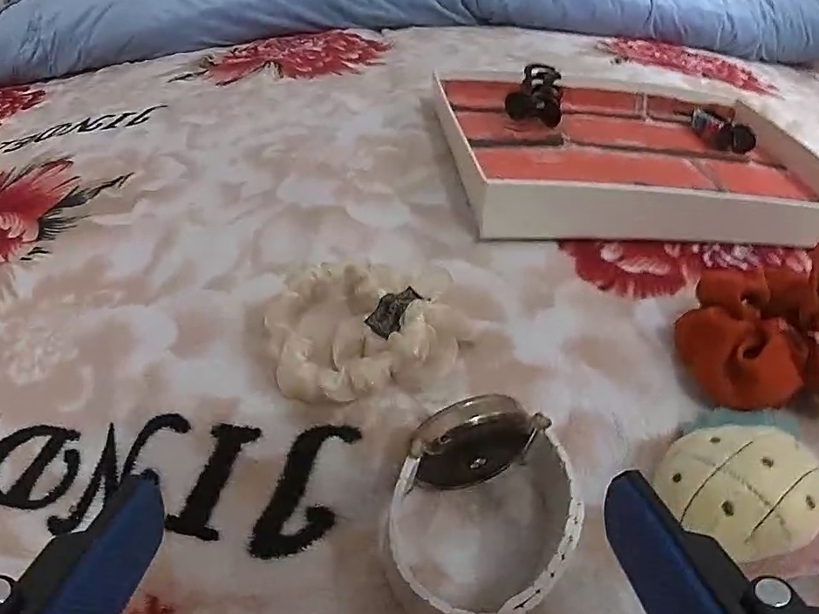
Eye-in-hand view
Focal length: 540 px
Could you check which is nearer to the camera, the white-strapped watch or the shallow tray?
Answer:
The white-strapped watch.
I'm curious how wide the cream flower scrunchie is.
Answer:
82 millimetres.
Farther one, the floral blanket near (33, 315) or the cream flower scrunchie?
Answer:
The floral blanket.
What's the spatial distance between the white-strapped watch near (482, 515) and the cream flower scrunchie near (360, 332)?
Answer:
85 millimetres.
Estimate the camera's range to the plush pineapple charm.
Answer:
122 millimetres.
